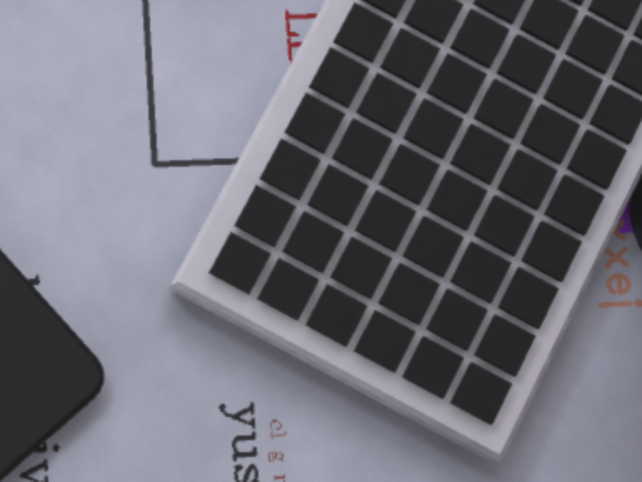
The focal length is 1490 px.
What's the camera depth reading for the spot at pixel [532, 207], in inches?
21.1
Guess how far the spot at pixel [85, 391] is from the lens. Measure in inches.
19.9
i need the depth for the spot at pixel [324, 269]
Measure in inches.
20.4
